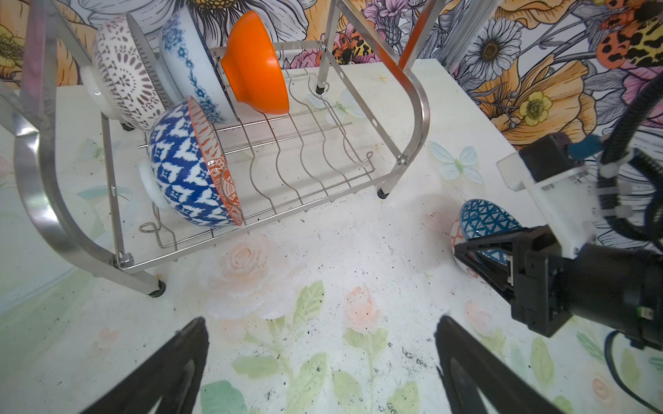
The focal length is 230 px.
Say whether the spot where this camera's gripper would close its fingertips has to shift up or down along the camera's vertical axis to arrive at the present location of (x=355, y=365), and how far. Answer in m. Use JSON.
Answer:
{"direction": "down", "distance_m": 0.116}

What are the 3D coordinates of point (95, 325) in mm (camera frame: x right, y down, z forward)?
(-219, 114, 224)

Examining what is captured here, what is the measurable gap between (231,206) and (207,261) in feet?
0.38

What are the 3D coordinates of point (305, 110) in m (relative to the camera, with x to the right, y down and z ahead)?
(-0.032, -0.149, 0.418)

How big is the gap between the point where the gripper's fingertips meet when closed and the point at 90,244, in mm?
168

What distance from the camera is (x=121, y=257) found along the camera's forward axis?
185mm

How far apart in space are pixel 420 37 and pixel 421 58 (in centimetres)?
47.0

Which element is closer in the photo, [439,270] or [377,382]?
[377,382]

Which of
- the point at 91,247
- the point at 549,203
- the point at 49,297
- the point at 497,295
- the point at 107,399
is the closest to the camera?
the point at 107,399

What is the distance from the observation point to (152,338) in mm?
228

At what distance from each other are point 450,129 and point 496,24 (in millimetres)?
284

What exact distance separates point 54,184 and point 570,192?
36.9 centimetres

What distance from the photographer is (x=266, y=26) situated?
0.41m

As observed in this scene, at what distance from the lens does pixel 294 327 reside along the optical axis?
25.6 cm

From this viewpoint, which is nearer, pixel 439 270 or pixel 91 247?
pixel 91 247

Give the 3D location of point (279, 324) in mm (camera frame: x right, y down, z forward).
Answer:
(-48, 128, 255)

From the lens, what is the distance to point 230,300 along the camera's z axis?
25.6 centimetres

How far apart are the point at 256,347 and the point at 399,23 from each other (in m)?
0.62

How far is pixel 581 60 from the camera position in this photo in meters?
0.43

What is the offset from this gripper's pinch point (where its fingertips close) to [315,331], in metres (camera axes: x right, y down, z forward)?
(-0.007, 0.086, 0.165)

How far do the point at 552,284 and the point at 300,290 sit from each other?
9.06 inches

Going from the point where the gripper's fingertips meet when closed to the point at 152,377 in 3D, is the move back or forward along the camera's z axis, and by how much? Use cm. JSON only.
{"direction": "back", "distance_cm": 3.0}

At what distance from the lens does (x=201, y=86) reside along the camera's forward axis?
23.2 centimetres

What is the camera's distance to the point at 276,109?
0.979 feet

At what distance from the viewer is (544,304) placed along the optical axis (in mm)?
181

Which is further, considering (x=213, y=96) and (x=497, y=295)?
(x=497, y=295)

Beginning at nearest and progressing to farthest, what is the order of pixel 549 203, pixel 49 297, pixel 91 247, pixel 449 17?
1. pixel 91 247
2. pixel 549 203
3. pixel 49 297
4. pixel 449 17
